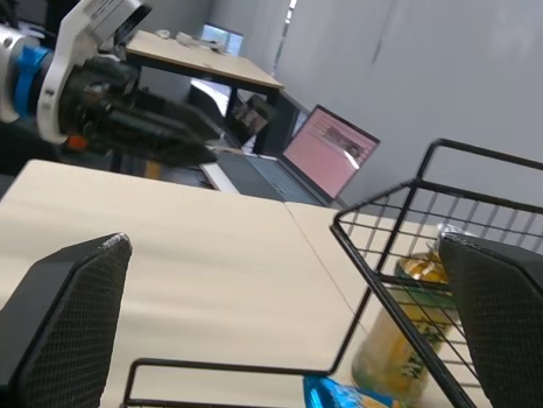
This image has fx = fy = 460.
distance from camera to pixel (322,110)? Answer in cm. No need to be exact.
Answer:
Pixel (322,110) sits about 142 centimetres away.
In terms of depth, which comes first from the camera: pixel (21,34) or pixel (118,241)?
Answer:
Going with pixel (118,241).
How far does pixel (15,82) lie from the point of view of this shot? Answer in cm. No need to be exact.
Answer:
About 29 centimetres.
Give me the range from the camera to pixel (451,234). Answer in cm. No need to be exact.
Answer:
10 centimetres from the camera.
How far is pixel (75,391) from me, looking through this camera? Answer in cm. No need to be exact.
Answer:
I'd say 7 centimetres.
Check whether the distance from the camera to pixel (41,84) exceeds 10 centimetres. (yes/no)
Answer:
yes
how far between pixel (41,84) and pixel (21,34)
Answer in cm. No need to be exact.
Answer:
I get 4 centimetres.
